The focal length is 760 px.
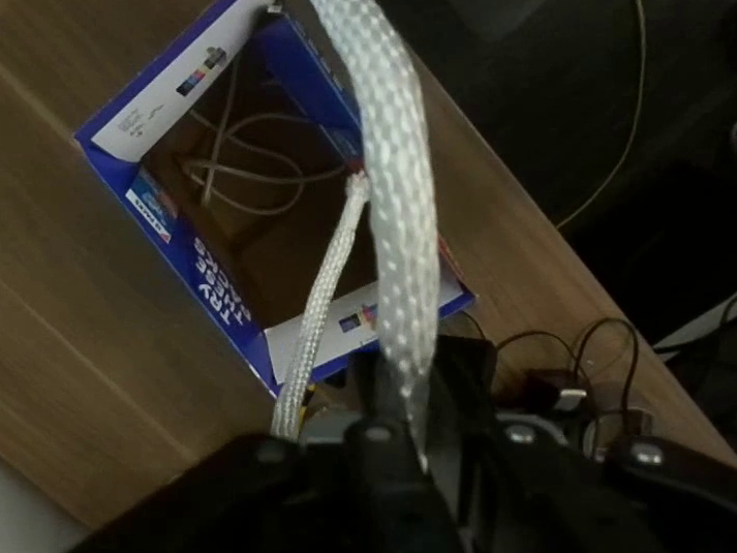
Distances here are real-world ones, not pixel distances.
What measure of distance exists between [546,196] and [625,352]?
0.687 meters

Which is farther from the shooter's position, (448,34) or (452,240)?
(448,34)

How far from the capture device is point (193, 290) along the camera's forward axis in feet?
1.710

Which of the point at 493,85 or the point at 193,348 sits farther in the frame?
the point at 493,85

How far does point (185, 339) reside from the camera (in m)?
0.774

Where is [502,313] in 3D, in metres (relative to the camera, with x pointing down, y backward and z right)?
(0.039, -0.817, 0.137)

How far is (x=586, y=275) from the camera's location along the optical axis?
0.814 meters

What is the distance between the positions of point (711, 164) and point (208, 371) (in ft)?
3.703

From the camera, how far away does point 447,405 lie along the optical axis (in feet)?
0.492

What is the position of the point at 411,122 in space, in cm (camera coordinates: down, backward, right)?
(-3.0, -15.3, 0.8)

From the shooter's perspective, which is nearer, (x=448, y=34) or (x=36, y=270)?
(x=36, y=270)

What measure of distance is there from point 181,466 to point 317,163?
372mm

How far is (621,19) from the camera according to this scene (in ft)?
4.621

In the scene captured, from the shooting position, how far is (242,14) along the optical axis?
0.487 m

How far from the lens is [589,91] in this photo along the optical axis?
1442 mm

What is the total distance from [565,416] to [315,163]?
0.364 m

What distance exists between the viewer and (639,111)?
146.7cm
